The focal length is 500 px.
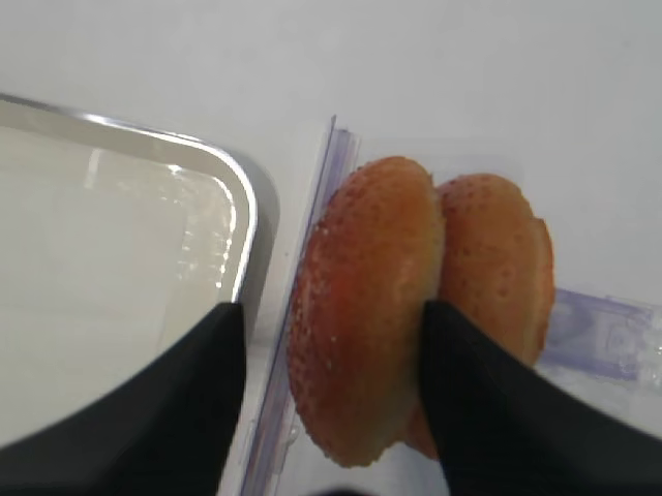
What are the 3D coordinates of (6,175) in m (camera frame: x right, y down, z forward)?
(-0.135, -0.023, 0.210)

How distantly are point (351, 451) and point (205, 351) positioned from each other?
52 mm

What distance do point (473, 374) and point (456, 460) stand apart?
2.1 centimetres

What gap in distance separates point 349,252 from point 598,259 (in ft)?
0.502

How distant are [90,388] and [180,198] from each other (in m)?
0.087

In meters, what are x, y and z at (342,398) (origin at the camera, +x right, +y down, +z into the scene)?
(0.002, 0.039, 0.118)

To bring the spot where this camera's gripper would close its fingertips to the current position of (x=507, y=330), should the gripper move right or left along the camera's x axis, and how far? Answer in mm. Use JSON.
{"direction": "right", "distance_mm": 44}

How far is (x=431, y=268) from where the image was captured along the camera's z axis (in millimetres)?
120

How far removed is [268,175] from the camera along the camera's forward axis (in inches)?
8.59

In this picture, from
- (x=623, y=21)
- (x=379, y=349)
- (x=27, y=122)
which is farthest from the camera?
(x=623, y=21)

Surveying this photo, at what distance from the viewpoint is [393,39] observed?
8.76 inches

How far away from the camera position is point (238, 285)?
8.14 inches

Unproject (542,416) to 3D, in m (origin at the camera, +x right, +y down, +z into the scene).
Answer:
(0.029, 0.026, 0.072)

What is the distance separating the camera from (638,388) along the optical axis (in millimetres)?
228

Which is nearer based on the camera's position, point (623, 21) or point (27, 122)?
point (27, 122)

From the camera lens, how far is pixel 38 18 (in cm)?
21.1

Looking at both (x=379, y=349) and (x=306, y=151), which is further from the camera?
(x=306, y=151)

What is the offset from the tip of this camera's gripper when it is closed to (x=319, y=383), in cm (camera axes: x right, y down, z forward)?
(-0.3, 1.2, 0.0)

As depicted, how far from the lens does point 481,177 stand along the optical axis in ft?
0.517

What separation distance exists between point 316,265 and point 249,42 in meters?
0.126

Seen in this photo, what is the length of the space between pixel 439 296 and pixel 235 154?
0.119 metres

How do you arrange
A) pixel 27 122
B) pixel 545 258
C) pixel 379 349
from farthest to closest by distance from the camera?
1. pixel 27 122
2. pixel 545 258
3. pixel 379 349

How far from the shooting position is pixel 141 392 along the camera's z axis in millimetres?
79

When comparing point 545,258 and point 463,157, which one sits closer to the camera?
point 545,258

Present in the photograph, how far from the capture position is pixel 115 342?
0.699ft

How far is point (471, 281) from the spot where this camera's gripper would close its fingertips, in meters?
0.040

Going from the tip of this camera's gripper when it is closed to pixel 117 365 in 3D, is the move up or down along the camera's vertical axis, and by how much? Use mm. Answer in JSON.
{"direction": "down", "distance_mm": 31}
